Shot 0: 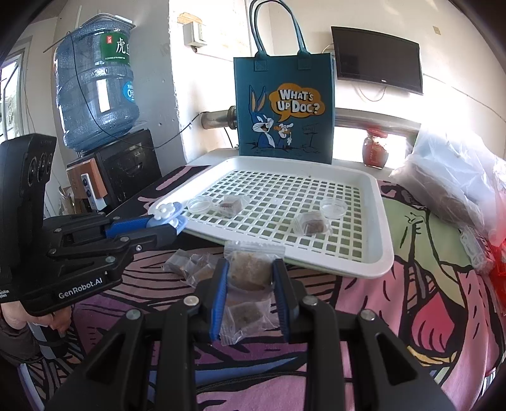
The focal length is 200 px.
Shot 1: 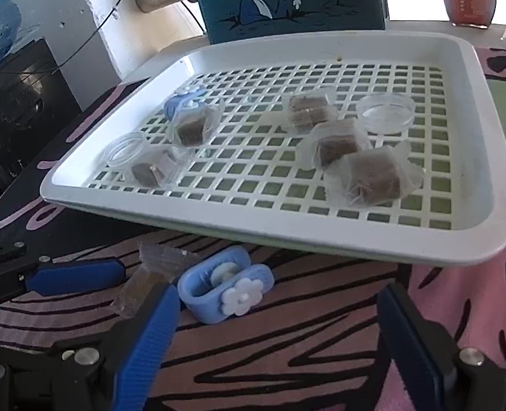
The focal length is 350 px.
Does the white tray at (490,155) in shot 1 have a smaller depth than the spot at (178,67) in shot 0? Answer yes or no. Yes.
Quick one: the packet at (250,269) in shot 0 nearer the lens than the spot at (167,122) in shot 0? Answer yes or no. Yes.
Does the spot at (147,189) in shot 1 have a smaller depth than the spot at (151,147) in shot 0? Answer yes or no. Yes.
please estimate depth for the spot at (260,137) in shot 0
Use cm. 49.3 centimeters.
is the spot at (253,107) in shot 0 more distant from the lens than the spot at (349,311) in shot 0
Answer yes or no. Yes.
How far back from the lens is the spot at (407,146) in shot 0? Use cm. 35.9 centimeters.
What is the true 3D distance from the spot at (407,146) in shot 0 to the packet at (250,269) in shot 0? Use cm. 51.8 centimeters.
